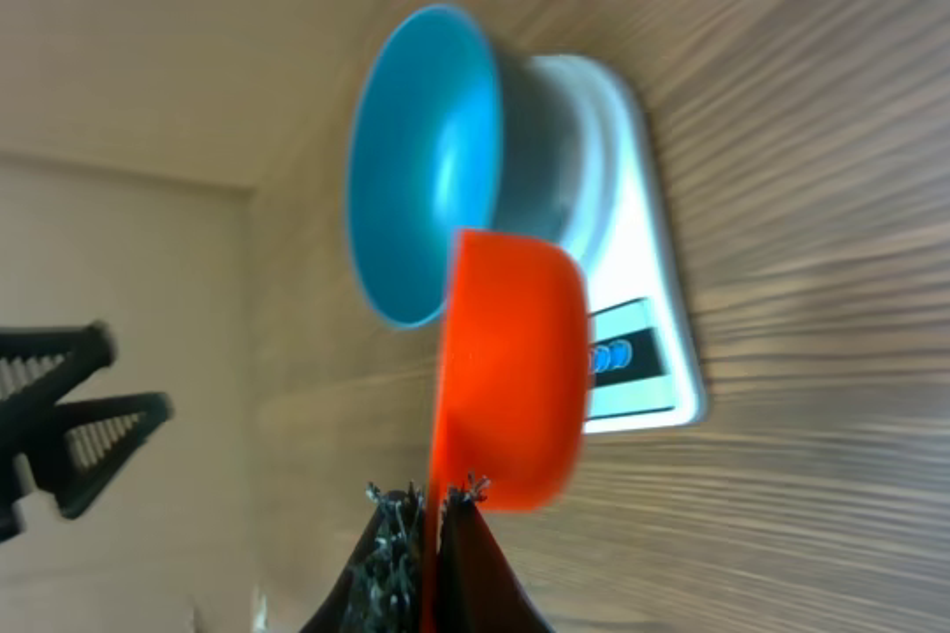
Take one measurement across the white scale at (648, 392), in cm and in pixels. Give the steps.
Real span ≈ 19.2 cm
Edges: (592, 61), (647, 427)
Apparent span = √((647 − 592)² + (427 − 61)²) = 370 px
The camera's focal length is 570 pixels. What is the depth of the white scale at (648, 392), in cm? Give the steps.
Depth = focal length × real span / apparent span = 570 × 19.2 / 370 = 29.6 cm
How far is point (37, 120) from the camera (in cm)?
73.7
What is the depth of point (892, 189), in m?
0.21
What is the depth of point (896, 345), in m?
0.20
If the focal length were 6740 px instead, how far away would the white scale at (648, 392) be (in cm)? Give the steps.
Depth = focal length × real span / apparent span = 6740 × 19.2 / 370 = 349.8 cm
